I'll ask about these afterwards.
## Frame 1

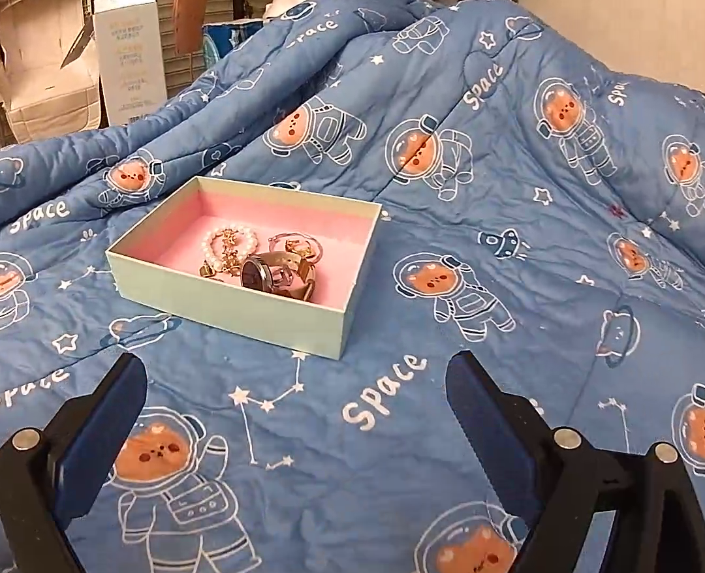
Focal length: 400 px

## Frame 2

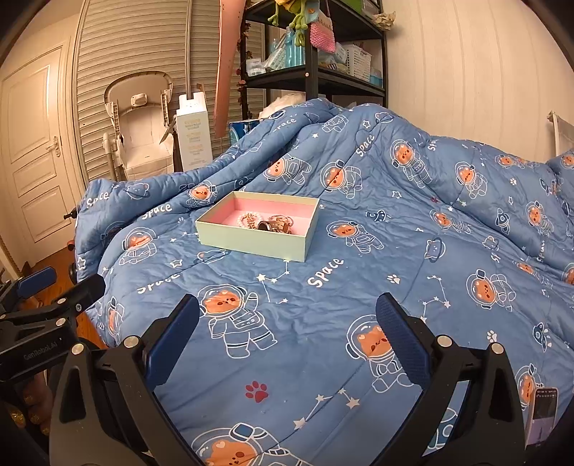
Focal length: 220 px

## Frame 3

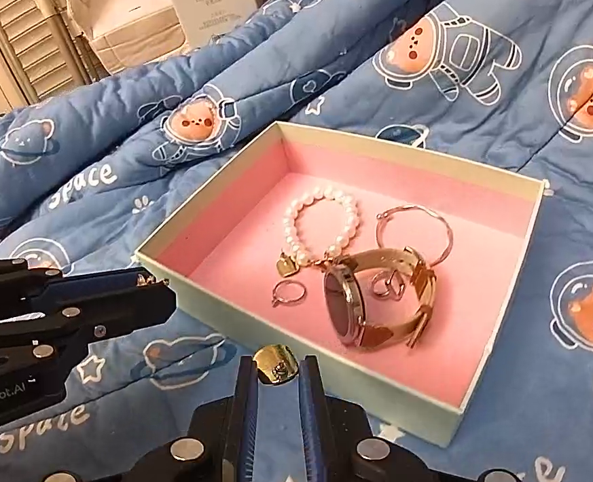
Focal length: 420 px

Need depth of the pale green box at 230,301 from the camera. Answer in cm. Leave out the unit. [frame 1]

27.2

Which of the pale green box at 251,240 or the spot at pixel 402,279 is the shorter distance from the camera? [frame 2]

spot at pixel 402,279

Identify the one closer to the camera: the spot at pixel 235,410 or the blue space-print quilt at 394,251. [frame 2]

spot at pixel 235,410

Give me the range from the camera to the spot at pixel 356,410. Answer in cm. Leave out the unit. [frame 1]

25.1

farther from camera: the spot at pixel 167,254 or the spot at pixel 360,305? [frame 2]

spot at pixel 167,254

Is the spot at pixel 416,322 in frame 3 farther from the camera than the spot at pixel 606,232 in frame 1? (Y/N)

N

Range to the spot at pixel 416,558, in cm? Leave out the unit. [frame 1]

17.7

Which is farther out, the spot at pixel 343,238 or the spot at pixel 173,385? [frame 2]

spot at pixel 343,238

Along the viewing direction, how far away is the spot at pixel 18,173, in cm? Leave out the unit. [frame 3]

31.2

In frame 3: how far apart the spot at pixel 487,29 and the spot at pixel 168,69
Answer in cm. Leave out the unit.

28.0

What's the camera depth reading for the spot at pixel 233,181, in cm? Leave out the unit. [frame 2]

52.5

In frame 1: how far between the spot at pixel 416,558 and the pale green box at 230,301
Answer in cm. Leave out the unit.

20.5

